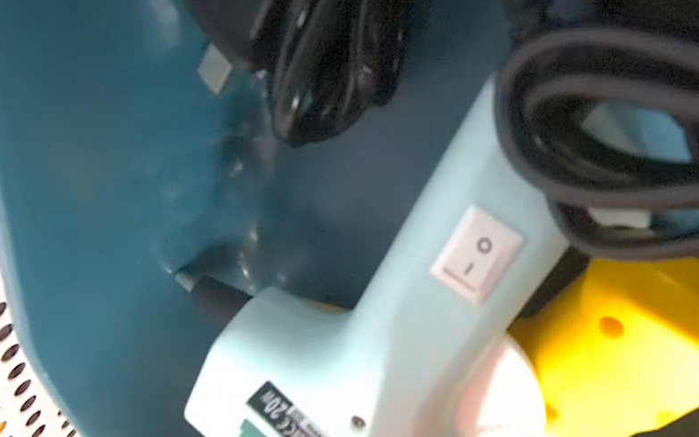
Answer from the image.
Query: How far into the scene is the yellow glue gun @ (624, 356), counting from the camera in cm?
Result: 10.4 centimetres.
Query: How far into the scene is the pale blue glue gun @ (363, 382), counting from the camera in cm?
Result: 11.8 centimetres.
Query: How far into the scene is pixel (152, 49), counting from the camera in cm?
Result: 12.3 centimetres.
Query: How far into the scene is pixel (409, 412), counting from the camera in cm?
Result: 11.6 centimetres.
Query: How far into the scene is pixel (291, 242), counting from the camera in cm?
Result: 19.0 centimetres.
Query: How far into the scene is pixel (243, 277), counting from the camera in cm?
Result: 20.1 centimetres.
